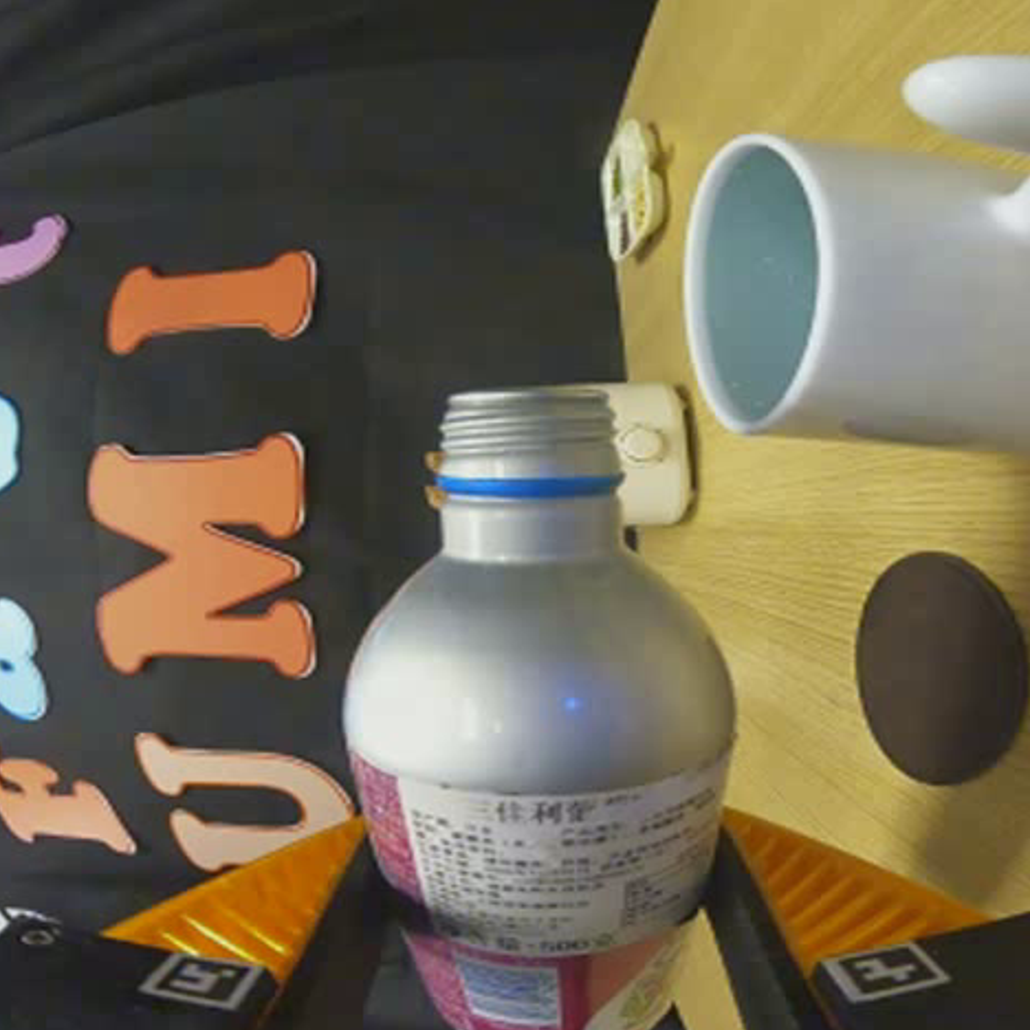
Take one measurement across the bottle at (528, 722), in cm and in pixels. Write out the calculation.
True size ≈ 6.1 cm
Endpoints: (344, 722), (736, 722)
Size in pixels = 736 - 344 = 392 px
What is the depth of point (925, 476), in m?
0.192
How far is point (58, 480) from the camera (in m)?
0.708
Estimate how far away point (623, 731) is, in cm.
9.6
